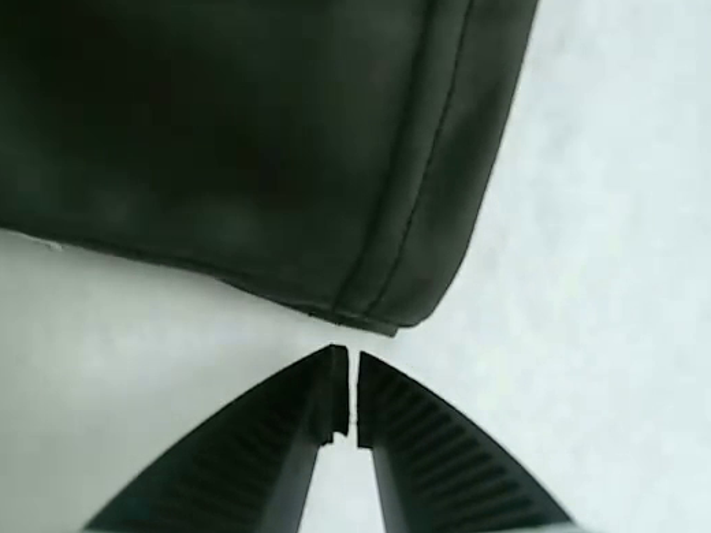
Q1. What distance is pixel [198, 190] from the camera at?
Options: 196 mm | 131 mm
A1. 131 mm

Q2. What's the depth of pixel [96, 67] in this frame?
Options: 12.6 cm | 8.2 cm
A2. 12.6 cm

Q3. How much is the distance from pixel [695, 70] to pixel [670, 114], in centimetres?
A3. 1.0 cm.

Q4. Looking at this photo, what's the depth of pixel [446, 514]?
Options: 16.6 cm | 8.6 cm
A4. 8.6 cm

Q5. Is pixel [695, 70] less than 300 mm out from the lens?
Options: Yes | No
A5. Yes

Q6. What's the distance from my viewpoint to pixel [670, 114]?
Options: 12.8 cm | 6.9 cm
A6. 12.8 cm

